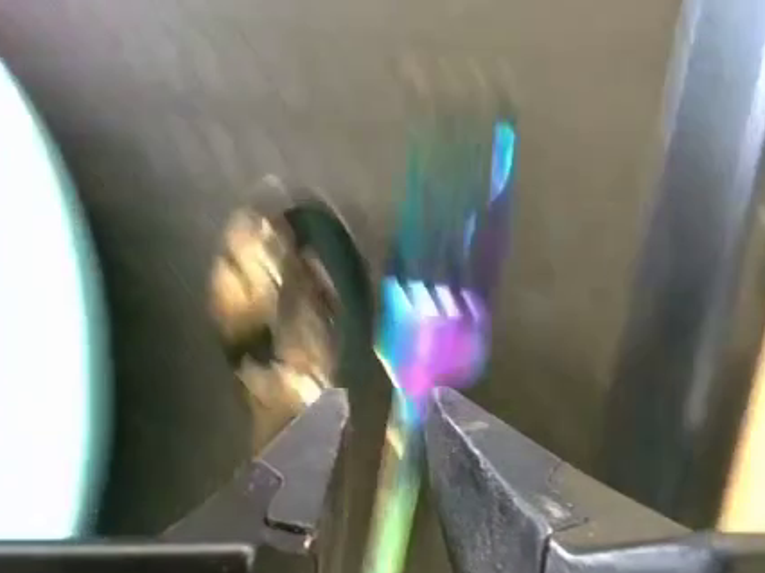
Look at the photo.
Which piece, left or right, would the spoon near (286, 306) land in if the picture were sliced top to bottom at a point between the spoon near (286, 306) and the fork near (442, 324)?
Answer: left
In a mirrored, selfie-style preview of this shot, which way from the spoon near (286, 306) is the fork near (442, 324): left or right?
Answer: left
